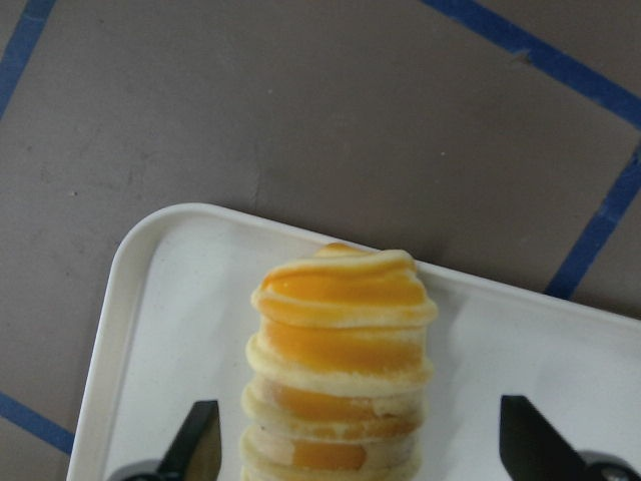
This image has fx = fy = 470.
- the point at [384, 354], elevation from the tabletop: 4 centimetres
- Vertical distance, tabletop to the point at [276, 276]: 3 centimetres
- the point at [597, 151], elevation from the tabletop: 0 centimetres
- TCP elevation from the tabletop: 3 centimetres
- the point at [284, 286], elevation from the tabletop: 3 centimetres
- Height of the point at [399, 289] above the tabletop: 3 centimetres
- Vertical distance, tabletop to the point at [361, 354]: 4 centimetres
